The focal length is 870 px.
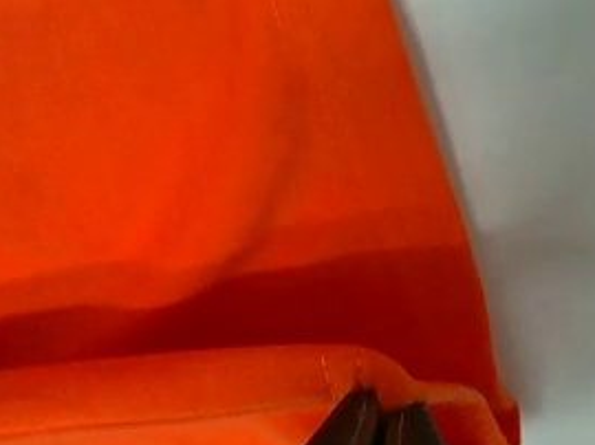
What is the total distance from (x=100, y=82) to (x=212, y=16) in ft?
0.081

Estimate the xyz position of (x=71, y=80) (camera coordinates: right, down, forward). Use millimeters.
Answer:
(-38, -24, 158)

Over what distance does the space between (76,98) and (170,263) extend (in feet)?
0.113

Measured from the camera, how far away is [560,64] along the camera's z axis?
0.498ft

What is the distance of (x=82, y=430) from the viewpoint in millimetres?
190

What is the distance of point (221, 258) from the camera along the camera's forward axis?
16.7 centimetres

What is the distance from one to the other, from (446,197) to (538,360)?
0.066 meters

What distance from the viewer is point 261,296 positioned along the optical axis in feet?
0.555

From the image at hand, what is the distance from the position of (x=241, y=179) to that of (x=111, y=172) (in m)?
0.026

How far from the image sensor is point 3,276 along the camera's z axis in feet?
0.608

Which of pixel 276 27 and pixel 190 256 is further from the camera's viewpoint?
pixel 190 256

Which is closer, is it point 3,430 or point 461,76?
point 461,76

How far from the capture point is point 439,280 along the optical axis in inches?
6.25

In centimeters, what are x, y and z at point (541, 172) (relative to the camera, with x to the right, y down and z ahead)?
(4.7, -1.0, 16.6)

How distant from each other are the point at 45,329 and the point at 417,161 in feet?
0.291

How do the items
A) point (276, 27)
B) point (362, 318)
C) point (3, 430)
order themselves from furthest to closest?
point (3, 430)
point (362, 318)
point (276, 27)

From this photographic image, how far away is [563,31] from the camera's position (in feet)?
0.485

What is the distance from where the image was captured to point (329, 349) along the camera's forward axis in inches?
6.47

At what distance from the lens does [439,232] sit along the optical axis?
0.507 feet

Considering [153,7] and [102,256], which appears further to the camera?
[102,256]

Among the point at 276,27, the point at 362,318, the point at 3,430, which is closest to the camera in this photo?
the point at 276,27

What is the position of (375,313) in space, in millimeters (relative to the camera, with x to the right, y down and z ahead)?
(15, 18, 165)

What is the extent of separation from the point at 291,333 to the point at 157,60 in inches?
2.22
